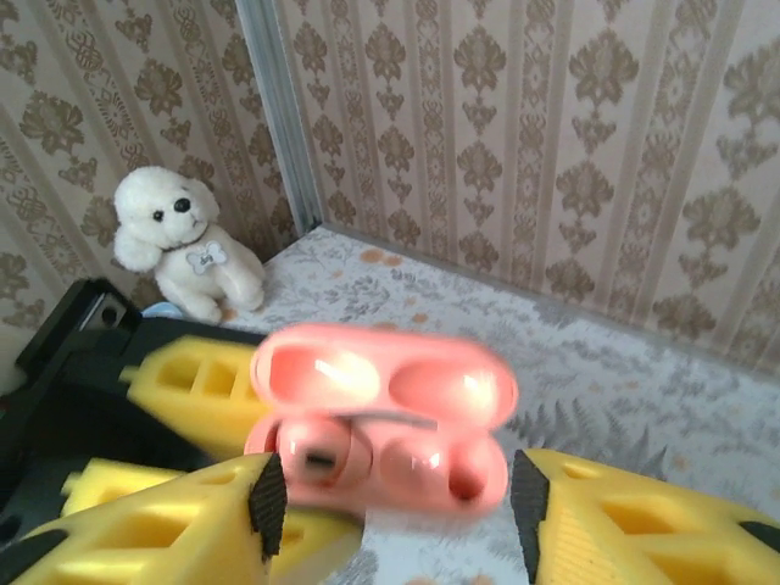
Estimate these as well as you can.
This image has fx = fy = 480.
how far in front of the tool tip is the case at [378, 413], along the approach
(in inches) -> 0.7
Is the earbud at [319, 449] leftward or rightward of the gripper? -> left
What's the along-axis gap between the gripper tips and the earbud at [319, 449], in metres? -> 0.012
